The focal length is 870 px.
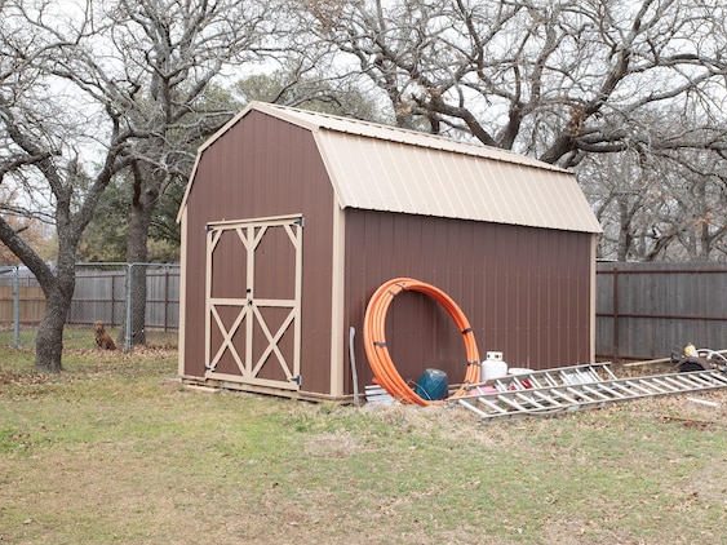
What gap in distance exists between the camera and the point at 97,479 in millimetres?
6605

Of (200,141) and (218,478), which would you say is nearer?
(218,478)

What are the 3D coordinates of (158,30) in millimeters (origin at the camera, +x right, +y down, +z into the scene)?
(-3828, -4515, 16285)

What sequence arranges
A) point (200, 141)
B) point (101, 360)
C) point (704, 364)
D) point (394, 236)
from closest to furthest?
1. point (394, 236)
2. point (704, 364)
3. point (101, 360)
4. point (200, 141)

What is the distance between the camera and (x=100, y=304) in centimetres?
2600

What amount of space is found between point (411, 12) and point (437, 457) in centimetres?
1221

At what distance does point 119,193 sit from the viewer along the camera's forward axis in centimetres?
2608

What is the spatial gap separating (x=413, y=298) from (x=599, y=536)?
18.7ft

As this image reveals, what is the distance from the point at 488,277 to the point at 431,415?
3385 mm

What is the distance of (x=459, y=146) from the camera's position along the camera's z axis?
12475 millimetres

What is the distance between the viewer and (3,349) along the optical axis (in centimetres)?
1822

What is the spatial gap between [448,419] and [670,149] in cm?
999

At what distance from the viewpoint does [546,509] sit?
5759mm

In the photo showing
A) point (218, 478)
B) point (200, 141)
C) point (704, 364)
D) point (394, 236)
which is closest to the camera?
point (218, 478)

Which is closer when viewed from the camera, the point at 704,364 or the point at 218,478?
the point at 218,478

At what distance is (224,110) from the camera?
57.6 feet

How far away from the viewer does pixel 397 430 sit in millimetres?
8254

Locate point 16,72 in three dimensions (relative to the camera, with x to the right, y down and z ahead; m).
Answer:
(-4.91, -2.82, 12.37)

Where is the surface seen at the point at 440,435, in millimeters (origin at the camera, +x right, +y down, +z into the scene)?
(715, 1507, 8032)

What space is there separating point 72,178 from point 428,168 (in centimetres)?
552

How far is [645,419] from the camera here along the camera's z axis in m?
9.23

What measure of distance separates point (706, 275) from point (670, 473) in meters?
8.75
